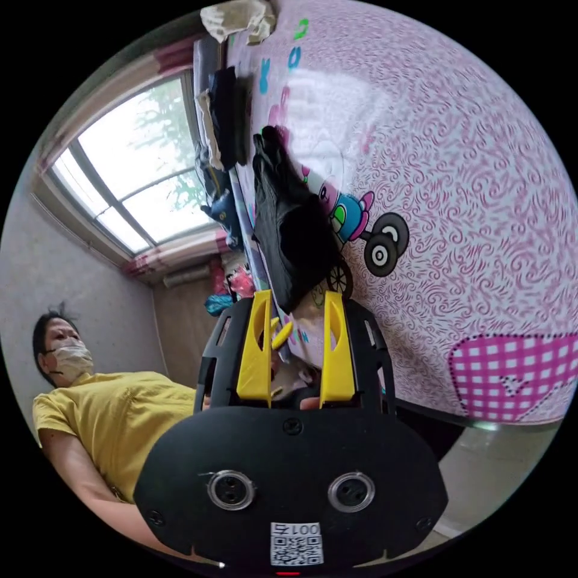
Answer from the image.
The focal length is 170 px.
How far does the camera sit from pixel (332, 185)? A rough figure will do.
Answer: 16 centimetres
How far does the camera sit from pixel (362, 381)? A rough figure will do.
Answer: 6 centimetres
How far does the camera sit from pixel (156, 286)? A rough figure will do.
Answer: 281 centimetres
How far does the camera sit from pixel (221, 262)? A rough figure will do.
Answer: 272 centimetres
